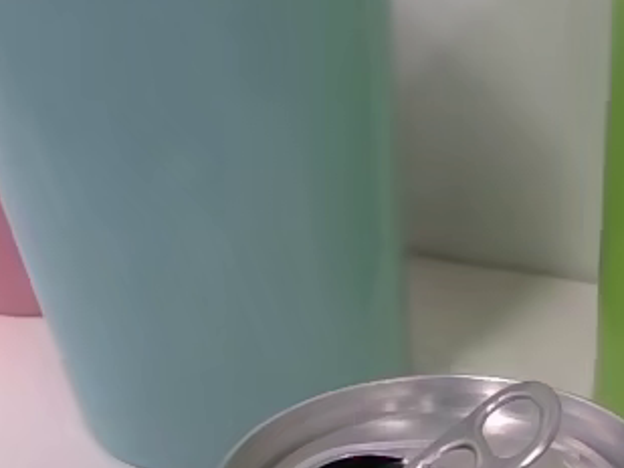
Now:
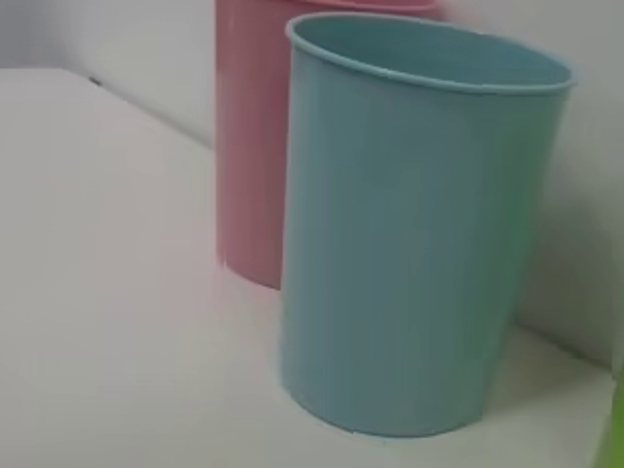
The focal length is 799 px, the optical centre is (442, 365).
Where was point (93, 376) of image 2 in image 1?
out of view
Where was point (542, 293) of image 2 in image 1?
[424, 201]
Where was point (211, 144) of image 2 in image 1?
out of view
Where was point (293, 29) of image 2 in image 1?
out of view
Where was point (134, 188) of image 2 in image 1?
out of view
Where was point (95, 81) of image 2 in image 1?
out of view
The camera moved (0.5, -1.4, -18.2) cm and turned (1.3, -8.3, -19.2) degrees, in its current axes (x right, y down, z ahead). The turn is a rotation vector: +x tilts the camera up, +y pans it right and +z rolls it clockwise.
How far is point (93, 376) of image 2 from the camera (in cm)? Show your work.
Match in image 1: out of view, so can't triangulate
Depth ≈ 50.4 cm
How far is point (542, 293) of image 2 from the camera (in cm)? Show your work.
Match in image 1: (424, 201)
Lens distortion: small
With the camera's turn undone = (424, 201) rotated by (-1.3, 8.3, 19.2) degrees = (591, 240)
Parallax in y = 240 - 293 = -53 px
Pixels from centre = 240 - 365 = -125 px
Depth = (focal length × move down - pixels from centre × move ahead) / parallax = (799 × (-1.4) - (-125) × (-18.2)) / (-53) = (-1118.6 - 2275) / (-53) = -3393.6 / (-53) = 64.0 cm
